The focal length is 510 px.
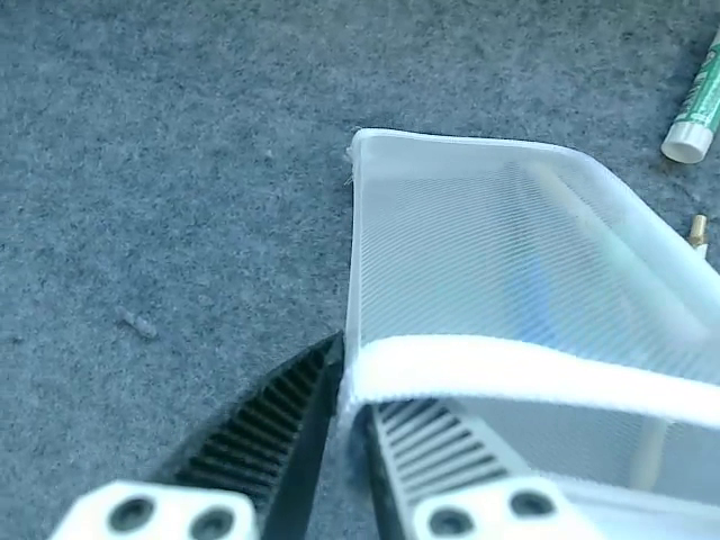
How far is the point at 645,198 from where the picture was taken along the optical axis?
10.49 inches

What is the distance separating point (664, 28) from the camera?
0.280 m

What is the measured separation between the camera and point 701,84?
259mm

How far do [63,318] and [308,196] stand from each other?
6.44 inches

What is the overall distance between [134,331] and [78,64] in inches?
7.18

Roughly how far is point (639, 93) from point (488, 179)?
0.098 metres

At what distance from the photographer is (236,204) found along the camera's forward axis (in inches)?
11.81

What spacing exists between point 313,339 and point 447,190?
107 millimetres

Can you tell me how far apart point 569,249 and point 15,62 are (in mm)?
370

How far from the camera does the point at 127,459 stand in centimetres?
28.3

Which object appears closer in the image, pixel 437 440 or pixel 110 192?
pixel 437 440

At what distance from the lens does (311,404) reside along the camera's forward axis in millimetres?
107

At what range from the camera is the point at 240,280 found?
29.1 centimetres

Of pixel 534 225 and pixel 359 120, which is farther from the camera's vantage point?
pixel 359 120

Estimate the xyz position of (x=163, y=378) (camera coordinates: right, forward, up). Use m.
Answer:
(-0.112, 0.288, -0.060)

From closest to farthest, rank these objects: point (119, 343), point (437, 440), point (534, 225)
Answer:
point (437, 440) < point (534, 225) < point (119, 343)

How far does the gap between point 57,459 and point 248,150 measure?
208 millimetres

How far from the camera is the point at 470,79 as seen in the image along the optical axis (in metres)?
0.292

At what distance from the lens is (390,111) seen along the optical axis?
296 millimetres

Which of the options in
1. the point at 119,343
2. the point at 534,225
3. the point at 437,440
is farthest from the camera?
the point at 119,343

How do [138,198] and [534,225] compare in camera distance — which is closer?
[534,225]

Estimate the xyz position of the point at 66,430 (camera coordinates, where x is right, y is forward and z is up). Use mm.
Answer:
(-168, 291, -90)

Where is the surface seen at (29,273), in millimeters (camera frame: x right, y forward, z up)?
(-203, 312, -1)
